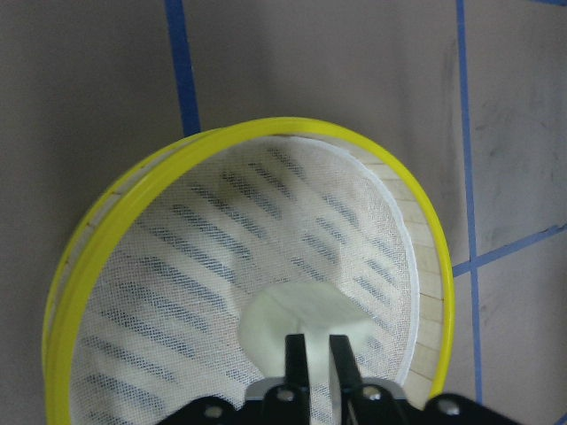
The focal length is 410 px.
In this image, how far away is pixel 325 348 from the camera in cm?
18.5

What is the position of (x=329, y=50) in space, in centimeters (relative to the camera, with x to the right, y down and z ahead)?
(2.8, -10.7, 27.0)

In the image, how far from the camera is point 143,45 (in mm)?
208

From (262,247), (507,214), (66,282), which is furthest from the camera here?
(507,214)

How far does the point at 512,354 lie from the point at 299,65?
14.32 inches

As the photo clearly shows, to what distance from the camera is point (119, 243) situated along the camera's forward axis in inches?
7.41

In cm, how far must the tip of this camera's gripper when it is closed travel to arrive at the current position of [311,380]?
2.8

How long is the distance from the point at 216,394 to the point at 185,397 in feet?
0.054

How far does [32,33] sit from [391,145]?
23.0 cm

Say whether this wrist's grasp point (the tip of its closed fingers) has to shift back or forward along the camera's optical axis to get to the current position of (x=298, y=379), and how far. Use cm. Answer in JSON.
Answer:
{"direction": "back", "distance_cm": 3.7}

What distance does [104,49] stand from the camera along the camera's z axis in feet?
0.653

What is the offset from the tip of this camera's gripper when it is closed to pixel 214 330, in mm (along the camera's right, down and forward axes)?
(-50, 4, 55)

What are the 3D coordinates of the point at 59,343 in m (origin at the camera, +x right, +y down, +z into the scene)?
(-0.083, 0.048, 0.149)

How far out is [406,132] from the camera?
1.029ft

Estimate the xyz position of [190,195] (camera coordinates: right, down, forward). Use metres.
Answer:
(-0.049, -0.008, 0.205)

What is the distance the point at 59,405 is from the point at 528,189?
430mm

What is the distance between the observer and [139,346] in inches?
7.73

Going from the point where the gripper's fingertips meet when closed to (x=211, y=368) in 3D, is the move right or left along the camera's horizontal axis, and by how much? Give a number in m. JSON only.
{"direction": "left", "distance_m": 0.052}

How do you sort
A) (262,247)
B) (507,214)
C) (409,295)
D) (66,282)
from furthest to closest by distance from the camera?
(507,214)
(409,295)
(262,247)
(66,282)

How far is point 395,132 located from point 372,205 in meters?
0.080

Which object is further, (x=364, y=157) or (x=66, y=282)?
(x=364, y=157)

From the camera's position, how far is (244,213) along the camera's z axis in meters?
0.222

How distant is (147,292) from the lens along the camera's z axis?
0.649 feet

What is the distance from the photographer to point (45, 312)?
0.188 metres

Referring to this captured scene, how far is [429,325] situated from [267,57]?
0.671ft

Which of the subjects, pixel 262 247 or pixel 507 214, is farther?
pixel 507 214

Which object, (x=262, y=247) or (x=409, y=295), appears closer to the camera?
(x=262, y=247)
